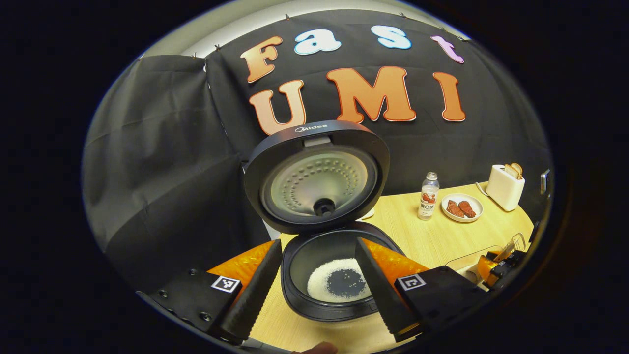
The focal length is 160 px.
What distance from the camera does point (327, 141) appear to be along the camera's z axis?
179 mm

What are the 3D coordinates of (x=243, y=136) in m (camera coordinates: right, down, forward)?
(-0.476, -0.316, 0.933)

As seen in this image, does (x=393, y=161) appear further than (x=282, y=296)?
Yes

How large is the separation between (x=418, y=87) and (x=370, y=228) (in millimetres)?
673

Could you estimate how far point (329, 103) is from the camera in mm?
644

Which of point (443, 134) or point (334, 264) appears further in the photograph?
point (443, 134)

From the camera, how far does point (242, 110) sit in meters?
0.860

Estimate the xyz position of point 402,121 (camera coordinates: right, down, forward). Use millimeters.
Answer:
(371, -277, 550)

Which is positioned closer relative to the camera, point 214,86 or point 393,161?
point 393,161

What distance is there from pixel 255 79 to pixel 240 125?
35.7 centimetres

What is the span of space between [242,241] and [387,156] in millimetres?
1026

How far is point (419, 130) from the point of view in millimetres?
532

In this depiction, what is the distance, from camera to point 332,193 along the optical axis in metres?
0.285

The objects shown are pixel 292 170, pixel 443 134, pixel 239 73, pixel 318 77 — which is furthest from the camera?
pixel 239 73

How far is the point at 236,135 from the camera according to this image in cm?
92.4

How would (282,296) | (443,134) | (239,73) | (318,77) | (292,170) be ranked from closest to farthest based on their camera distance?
(292,170), (282,296), (443,134), (318,77), (239,73)

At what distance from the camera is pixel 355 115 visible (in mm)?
623

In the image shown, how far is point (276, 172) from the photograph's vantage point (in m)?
0.214

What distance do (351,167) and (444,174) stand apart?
24.21 inches

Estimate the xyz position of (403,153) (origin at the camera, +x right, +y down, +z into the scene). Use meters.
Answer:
(0.387, -0.125, 0.601)

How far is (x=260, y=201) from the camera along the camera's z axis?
0.245 meters

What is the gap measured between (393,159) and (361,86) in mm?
391

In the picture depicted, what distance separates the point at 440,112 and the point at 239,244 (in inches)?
53.68
